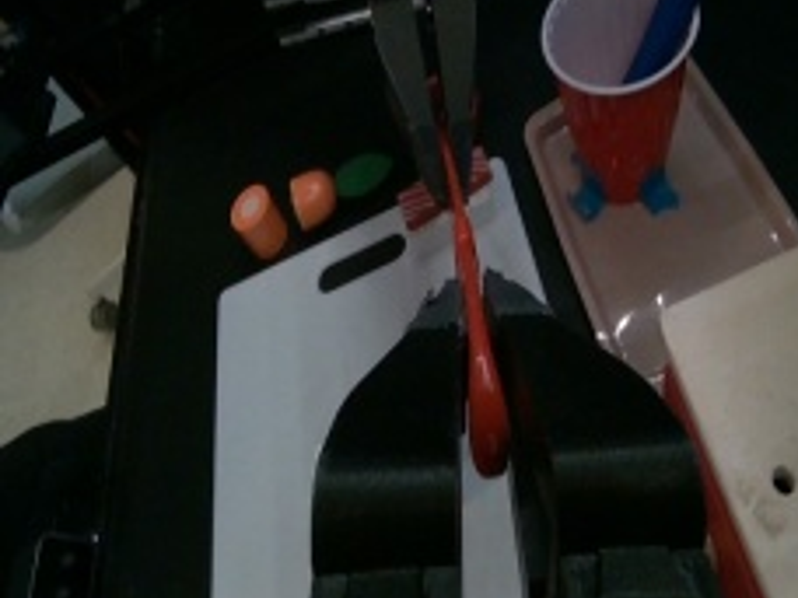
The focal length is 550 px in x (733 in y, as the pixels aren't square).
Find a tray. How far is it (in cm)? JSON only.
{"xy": [631, 264], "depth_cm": 41.5}
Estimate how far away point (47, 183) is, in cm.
102.5
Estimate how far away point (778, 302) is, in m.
0.262
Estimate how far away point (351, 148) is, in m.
0.546
